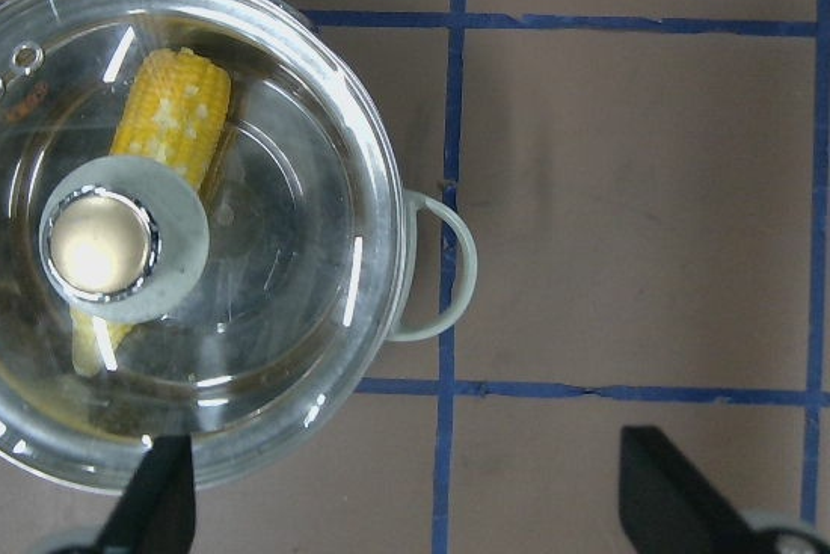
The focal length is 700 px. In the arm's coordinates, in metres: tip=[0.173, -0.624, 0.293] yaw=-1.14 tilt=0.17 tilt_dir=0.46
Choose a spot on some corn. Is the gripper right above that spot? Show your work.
Corn: pixel (174, 115)
Where the gripper would land: (383, 343)
Error right in the picture: about -0.103 m
Error up in the picture: about 0.112 m
Picture right, in the arm's axes = (cos(yaw), sin(yaw)) = (cos(-1.14), sin(-1.14)) = (0.418, -0.909)
Picture up, in the arm's axes = (-sin(yaw), cos(yaw)) = (0.909, 0.418)
Move = error right * picture right + error up * picture up = -0.103 * (0.418, -0.909) + 0.112 * (0.909, 0.418) = (0.059, 0.140) m
New position = tip + move = (0.173, -0.624) + (0.059, 0.140) = (0.232, -0.484) m
Distance to move = sqrt(0.059^2 + 0.140^2) = 0.152 m
Lined up (within 0.02 m)? 0.152 >= 0.02, so no
